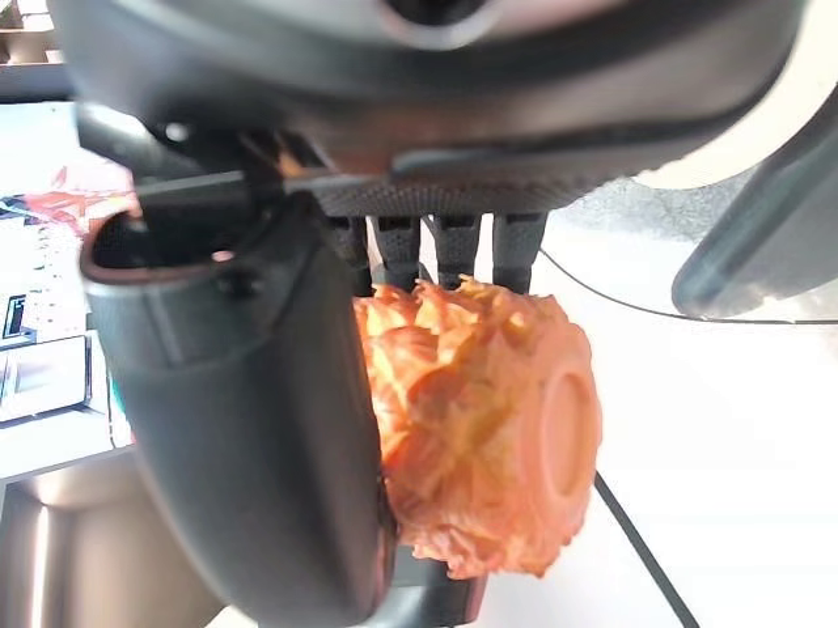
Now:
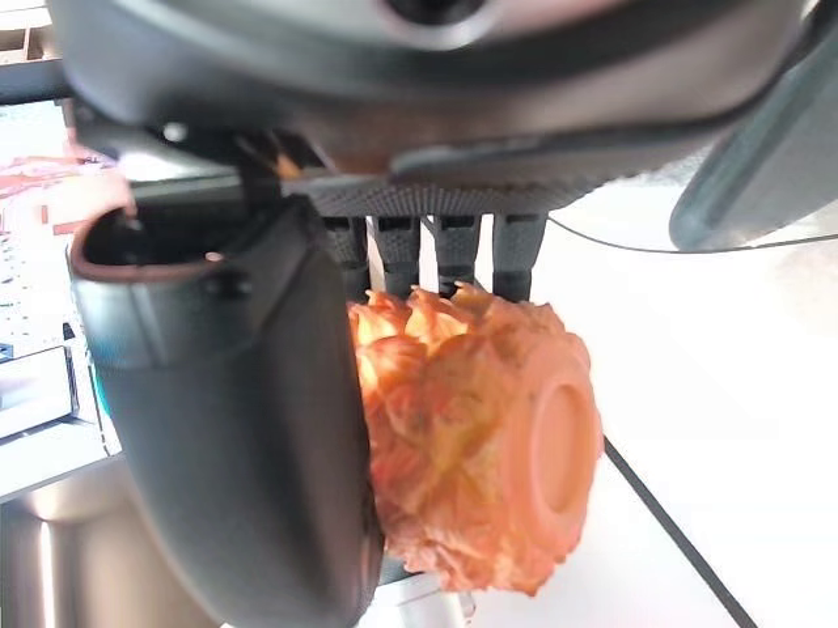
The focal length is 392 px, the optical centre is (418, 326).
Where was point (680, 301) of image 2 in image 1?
[697, 353]
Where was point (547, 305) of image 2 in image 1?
moved
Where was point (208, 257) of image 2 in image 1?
on the gripper
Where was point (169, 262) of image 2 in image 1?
on the gripper
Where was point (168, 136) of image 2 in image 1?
on the gripper
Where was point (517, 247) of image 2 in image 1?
on the gripper
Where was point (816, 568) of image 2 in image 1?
out of view
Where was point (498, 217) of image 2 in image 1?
on the gripper
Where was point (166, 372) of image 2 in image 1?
on the gripper
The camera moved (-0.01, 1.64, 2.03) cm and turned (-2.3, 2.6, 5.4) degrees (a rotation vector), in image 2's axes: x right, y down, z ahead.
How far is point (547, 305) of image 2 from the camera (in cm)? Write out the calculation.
Same point in image 1: it moved, so can't triangulate
Depth ~ 11.4 cm
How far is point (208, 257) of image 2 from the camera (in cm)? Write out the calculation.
Same point in image 1: it moves with the camera, so can't triangulate
Depth ~ 4.9 cm
